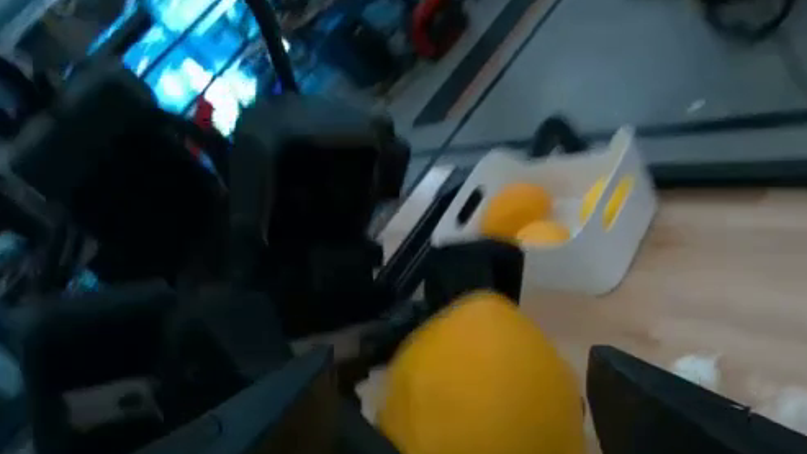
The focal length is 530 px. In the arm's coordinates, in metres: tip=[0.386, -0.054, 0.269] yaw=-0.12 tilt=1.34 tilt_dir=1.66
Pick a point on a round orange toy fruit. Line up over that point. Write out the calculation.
Round orange toy fruit: pixel (480, 412)
Going straight down, the gripper lands at: (527, 415)
Error right in the image ≈ -0.008 m
Error up in the image ≈ 0.002 m
Image right, in the arm's axes = (cos(yaw), sin(yaw)) = (cos(-0.12), sin(-0.12)) = (0.993, -0.120)
Image up, in the arm's axes = (-sin(yaw), cos(yaw)) = (0.120, 0.993)
Move = error right × image right + error up × image up = -0.008 × (0.993, -0.120) + 0.002 × (0.120, 0.993) = (-0.008, 0.003) m
Target = tip + move = (0.386, -0.054) + (-0.008, 0.003) = (0.378, -0.051) m
Length of the move = √((-0.008)² + 0.003²) = 0.009 m
Lined up already (within 0.02 m)? 0.009 < 0.02, so yes
